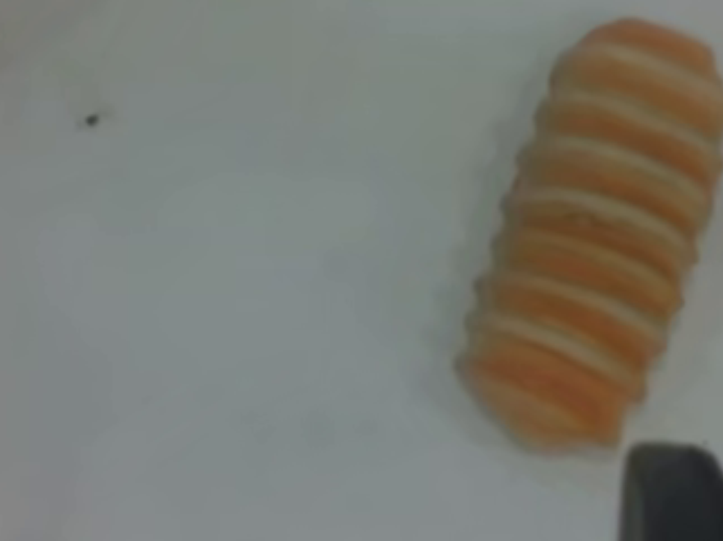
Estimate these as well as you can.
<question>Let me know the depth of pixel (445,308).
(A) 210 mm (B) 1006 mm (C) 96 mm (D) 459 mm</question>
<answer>(D)</answer>
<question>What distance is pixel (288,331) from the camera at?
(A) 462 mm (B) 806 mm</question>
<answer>(A)</answer>
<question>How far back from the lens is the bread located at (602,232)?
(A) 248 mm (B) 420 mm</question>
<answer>(B)</answer>
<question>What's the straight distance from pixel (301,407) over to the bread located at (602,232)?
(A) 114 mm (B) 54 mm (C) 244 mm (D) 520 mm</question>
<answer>(A)</answer>
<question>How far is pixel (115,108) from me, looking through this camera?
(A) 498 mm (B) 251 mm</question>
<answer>(A)</answer>
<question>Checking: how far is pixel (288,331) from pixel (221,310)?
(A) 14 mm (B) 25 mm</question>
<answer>(B)</answer>
